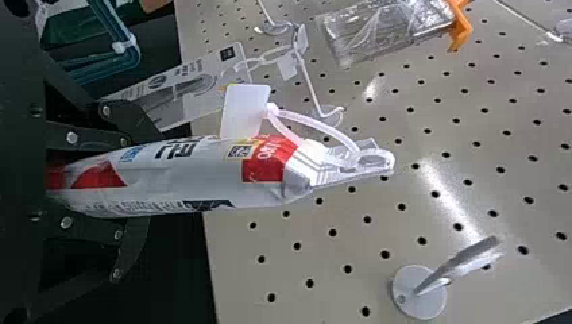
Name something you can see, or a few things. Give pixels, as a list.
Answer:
- clear tie (317,126)
- small white tag (244,112)

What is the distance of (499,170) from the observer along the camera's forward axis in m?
0.235

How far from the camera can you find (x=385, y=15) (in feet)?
0.702

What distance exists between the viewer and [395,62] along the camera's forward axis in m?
0.320

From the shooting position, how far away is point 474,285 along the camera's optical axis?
0.191 metres

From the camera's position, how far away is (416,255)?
0.679 ft

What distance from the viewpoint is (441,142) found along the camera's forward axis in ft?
0.836

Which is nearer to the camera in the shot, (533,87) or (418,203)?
(418,203)

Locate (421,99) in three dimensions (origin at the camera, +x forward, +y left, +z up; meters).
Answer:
(0.285, -0.128, 0.060)

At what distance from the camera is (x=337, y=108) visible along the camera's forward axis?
0.288 metres

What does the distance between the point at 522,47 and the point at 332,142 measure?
0.229m

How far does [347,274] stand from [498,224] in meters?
0.115

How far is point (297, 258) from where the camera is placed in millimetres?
219

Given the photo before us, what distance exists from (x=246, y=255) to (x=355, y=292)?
8.5 centimetres

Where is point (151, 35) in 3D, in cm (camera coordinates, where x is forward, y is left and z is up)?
(51.5, 24.6, 22.1)

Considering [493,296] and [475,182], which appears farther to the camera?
[475,182]

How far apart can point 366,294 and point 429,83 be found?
215 mm

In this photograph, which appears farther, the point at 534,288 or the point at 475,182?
the point at 475,182
